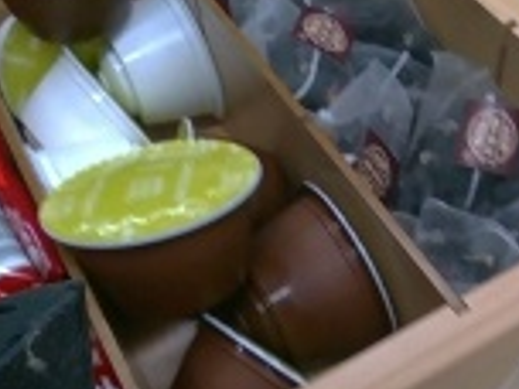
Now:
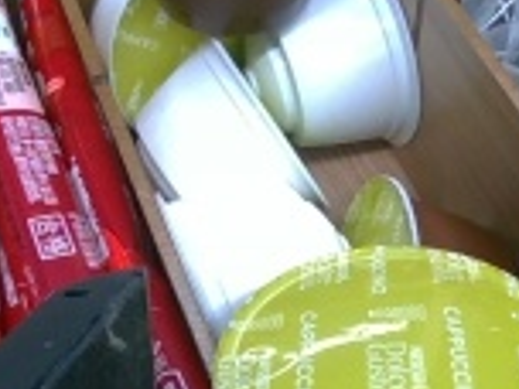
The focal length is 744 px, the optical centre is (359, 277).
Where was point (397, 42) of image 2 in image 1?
[197, 43]
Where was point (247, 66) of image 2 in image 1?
[99, 71]
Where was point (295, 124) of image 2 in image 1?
[136, 108]
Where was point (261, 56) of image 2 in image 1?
[106, 63]
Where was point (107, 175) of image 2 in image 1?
out of view
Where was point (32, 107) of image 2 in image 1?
out of view
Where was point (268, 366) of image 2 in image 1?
[73, 199]
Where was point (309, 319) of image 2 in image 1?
[103, 177]
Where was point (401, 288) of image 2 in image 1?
[162, 156]
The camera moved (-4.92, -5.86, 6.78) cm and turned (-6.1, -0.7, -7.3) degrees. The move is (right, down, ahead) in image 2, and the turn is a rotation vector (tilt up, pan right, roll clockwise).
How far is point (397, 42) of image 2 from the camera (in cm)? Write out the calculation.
Match in image 1: (197, 43)
Lens distortion: small
Corrected for the turn = (197, 43) rotated by (6.1, 0.7, 7.3) degrees = (237, -66)
Disparity in x = 237 − 397 = -160 px
Pixels from centre = 237 − 359 = -122 px
Depth = (focal length × move right − pixels from centre × move ahead) ÷ disparity = (744 × (-4.92) − (-122) × 6.78) ÷ (-160) = (-3660.48 − (-827.16)) ÷ (-160) = -2833.32 ÷ (-160) = 17.7 cm
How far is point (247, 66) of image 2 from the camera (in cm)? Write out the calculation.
Match in image 1: (99, 71)
Lens distortion: small
Corrected for the turn = (99, 71) rotated by (6.1, 0.7, 7.3) degrees = (134, -48)
Disparity in y = -48 − 66 = -114 px
Pixels from centre = -48 − 277 = -325 px
Depth = (focal length × move down − pixels from centre × move ahead) ÷ disparity = (744 × (-5.86) − (-325) × 6.78) ÷ (-114) = (-4359.84 − (-2203.5)) ÷ (-114) = -2156.34 ÷ (-114) = 18.9 cm
